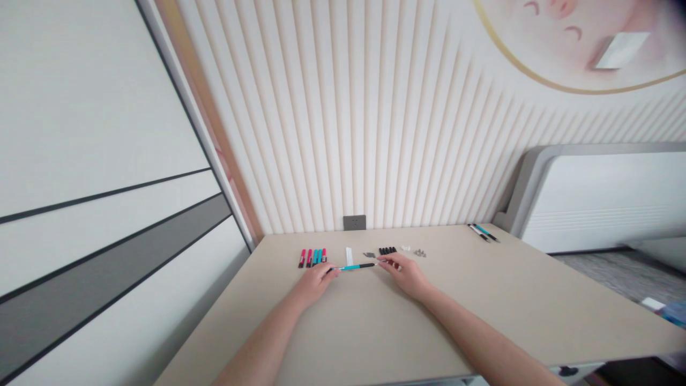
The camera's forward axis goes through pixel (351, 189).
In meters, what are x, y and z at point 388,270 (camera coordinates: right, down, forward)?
(0.088, 0.254, 0.403)

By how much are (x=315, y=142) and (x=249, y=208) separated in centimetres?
39.3

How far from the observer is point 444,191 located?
2.124 feet

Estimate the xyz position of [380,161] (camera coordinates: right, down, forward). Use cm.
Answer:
(9.4, -12.4, 55.9)

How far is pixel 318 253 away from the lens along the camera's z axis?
0.548 meters

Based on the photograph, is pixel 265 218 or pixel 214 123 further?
pixel 265 218

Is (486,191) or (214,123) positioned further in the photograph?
(486,191)

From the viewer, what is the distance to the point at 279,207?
614 millimetres

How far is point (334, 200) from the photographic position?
61.7 centimetres

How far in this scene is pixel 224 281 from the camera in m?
0.506

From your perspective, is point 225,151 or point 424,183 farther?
point 424,183

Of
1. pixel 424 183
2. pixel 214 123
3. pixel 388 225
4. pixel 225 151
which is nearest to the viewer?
pixel 214 123

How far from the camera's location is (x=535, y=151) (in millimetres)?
591

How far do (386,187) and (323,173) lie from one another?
232mm

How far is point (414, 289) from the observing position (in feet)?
1.185

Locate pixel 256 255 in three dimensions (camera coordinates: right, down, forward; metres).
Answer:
(-0.308, 0.280, 0.548)

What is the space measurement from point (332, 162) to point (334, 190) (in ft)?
0.416

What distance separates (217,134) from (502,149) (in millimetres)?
896

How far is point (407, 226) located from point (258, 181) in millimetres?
613

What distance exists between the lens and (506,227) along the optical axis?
68.8cm

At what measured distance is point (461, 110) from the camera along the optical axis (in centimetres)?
50.0

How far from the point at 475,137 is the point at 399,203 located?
38.1 cm

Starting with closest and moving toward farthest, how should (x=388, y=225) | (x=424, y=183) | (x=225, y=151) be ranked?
(x=225, y=151) → (x=424, y=183) → (x=388, y=225)
